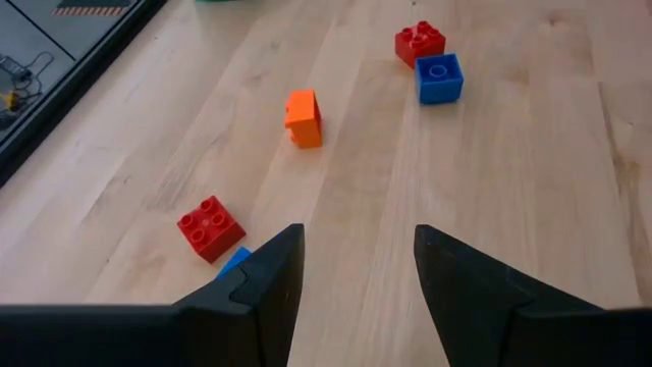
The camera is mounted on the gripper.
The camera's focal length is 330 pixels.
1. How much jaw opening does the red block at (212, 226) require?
For the red block at (212, 226), the width is 3.1 centimeters.
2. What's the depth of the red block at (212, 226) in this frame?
The scene depth at the red block at (212, 226) is 21.8 centimeters.
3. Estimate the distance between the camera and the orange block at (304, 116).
The range from the camera to the orange block at (304, 116) is 24.2 centimeters.
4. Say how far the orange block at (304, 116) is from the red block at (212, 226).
A straight line from the orange block at (304, 116) to the red block at (212, 226) would be 10.0 centimeters long.
